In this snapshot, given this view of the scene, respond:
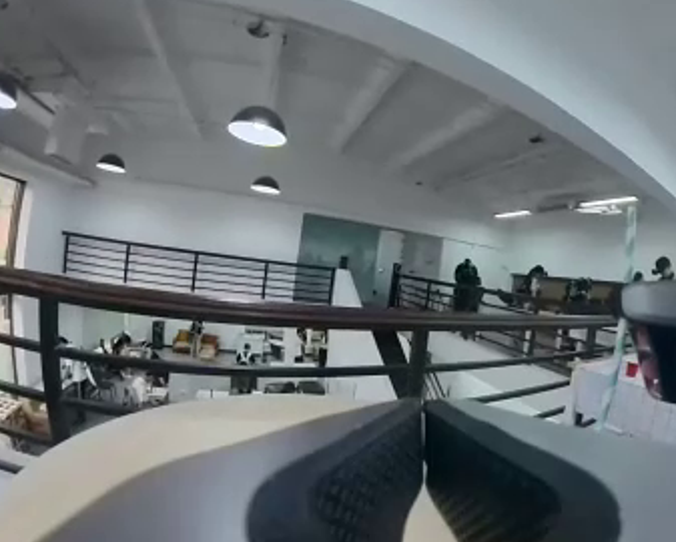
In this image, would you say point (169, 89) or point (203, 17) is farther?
point (169, 89)

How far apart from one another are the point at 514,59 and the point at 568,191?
5965 mm

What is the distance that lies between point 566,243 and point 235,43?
7431mm

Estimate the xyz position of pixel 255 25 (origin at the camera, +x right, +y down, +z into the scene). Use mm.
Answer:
(-778, -1942, 2091)

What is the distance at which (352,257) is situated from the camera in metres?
7.331

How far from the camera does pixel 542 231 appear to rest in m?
6.375

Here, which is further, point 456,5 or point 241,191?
point 241,191

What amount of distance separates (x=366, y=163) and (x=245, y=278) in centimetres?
379.1

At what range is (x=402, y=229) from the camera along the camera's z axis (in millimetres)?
7366

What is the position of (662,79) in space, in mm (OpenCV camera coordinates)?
(3222, -2061, 1611)

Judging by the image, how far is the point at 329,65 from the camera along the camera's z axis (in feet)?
11.893

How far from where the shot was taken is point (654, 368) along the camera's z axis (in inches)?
5.13

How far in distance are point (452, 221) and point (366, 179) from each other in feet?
8.498

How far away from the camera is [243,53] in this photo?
138.16 inches

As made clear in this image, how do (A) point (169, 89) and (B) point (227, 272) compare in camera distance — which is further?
(B) point (227, 272)

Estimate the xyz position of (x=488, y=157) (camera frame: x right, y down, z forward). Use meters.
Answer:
(2.791, -2.208, 5.042)

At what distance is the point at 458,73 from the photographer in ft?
4.023

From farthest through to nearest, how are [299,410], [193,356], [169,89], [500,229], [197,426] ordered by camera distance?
[193,356], [500,229], [169,89], [299,410], [197,426]

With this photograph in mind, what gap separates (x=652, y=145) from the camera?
1572mm

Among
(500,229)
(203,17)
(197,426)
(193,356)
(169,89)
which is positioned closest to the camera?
(197,426)

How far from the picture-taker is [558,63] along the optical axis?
1.230m

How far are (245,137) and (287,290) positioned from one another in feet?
15.610

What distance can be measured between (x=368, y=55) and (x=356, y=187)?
3.822 metres
